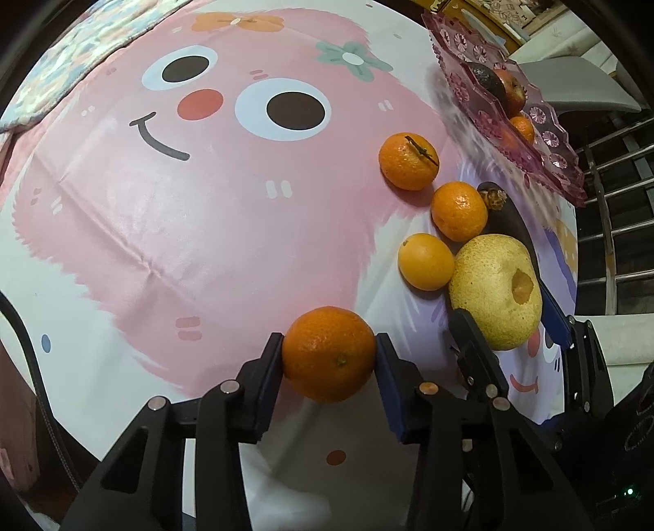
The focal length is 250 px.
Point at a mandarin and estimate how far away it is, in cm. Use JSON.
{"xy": [329, 353], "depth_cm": 10.0}
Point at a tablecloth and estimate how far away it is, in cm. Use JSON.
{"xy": [164, 245], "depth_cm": 11.7}
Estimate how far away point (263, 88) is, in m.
0.143
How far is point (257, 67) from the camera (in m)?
0.144
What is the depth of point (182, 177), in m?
0.123
